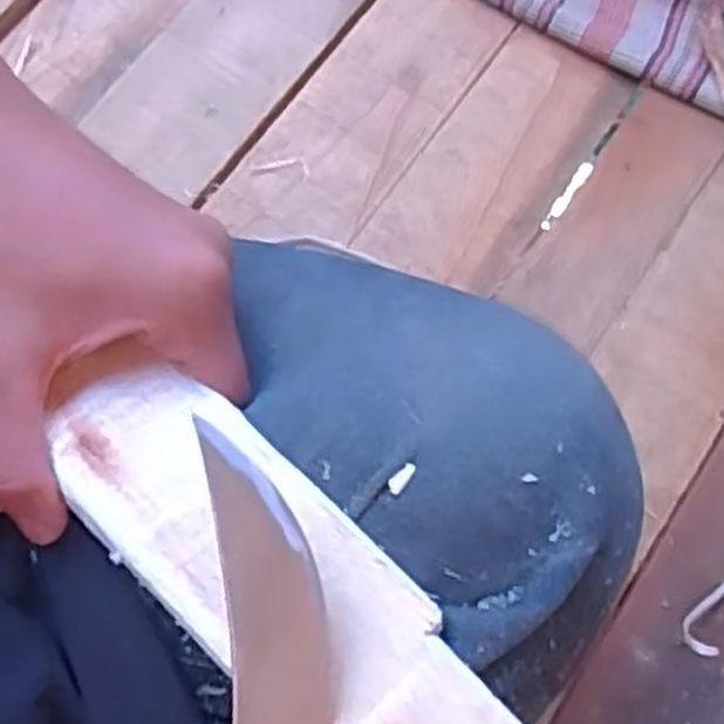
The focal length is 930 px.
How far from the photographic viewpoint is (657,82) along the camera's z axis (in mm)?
564

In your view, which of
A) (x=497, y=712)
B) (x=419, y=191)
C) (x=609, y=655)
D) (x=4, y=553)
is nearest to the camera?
(x=497, y=712)

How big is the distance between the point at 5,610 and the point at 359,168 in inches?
14.21

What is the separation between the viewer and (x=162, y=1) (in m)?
0.605

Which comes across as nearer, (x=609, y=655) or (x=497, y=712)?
(x=497, y=712)

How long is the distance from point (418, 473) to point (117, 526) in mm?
82

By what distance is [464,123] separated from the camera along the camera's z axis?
1.858ft

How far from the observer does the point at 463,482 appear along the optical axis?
25.6 cm

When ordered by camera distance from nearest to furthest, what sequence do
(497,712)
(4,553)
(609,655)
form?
(497,712)
(4,553)
(609,655)

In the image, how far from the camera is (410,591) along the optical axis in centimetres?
25.8

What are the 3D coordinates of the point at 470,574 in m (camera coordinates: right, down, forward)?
(0.031, 0.059, 0.260)

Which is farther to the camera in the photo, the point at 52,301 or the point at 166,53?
the point at 166,53

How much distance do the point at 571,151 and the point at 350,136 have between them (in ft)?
0.441

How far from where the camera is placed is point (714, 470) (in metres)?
0.492

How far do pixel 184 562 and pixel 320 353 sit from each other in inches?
2.93

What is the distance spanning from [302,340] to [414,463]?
0.192 ft

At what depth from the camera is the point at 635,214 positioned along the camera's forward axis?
53.4 cm

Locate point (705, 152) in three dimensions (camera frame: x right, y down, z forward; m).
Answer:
(0.209, -0.127, 0.548)

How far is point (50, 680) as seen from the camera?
0.264 m

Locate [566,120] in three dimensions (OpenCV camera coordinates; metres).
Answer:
(0.127, -0.150, 0.565)

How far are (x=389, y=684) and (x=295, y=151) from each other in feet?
1.278

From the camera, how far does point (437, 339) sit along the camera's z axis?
0.279 m

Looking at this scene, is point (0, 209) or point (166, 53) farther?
point (166, 53)
